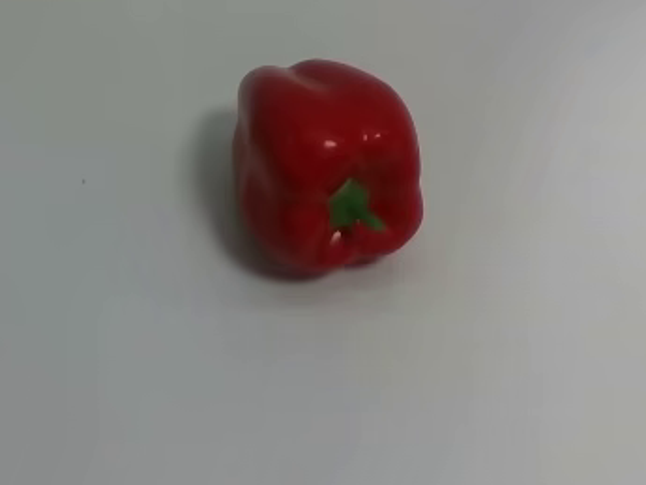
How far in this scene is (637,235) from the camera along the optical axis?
1.584 feet

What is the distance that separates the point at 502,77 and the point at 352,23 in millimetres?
76

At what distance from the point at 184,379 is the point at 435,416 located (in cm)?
9.4

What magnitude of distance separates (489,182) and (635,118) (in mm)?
80

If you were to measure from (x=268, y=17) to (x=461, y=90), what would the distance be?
0.326ft

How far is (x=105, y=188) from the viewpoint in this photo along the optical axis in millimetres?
473

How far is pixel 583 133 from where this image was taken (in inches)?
20.27

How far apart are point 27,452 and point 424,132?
223mm

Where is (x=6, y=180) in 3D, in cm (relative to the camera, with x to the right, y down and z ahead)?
(-13.4, -2.6, 47.0)

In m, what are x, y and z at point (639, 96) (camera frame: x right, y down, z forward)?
(0.144, -0.067, 0.531)

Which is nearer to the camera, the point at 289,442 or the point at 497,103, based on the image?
the point at 289,442

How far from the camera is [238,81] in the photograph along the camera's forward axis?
1.697 feet

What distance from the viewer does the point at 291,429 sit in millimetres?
416

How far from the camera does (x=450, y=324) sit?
1.474ft

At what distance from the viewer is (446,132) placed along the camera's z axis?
0.509m

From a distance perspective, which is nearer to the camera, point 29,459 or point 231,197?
point 29,459

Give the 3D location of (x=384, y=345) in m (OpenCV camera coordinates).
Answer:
(0.023, 0.039, 0.441)

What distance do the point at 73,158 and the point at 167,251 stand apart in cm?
6.5

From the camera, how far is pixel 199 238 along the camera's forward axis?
462mm

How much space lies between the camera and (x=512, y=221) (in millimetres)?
482

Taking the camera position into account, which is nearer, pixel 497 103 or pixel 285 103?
pixel 285 103
